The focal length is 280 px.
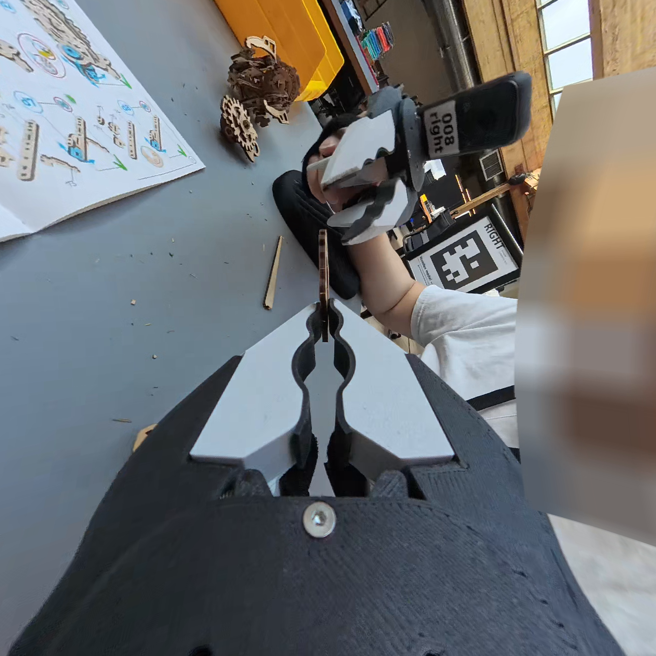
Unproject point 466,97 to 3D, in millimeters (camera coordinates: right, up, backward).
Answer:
(109, 181, -216)

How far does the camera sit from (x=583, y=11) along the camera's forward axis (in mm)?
4120

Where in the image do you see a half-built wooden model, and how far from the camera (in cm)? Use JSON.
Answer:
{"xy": [259, 92], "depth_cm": 33.5}

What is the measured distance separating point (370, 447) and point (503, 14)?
762.5cm

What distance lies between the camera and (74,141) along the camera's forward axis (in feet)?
0.487

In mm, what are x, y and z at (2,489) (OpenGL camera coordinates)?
(-111, -55, -93)

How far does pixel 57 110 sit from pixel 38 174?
0.049 metres

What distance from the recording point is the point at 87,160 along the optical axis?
0.150m

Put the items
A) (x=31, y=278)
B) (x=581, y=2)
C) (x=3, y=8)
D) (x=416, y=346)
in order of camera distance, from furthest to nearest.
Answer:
1. (x=581, y=2)
2. (x=416, y=346)
3. (x=3, y=8)
4. (x=31, y=278)

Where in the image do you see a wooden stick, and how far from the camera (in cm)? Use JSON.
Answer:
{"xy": [272, 273], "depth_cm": 26.4}

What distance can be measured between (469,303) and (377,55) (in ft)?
22.010

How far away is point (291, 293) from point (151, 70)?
0.215m

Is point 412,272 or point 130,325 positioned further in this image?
point 412,272

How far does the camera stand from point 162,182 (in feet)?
0.632

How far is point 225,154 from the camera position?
0.273 m

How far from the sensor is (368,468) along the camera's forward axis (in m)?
0.071

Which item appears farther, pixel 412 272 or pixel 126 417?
pixel 412 272

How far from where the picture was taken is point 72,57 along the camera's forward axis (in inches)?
6.64

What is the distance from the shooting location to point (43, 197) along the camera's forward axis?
0.420 ft
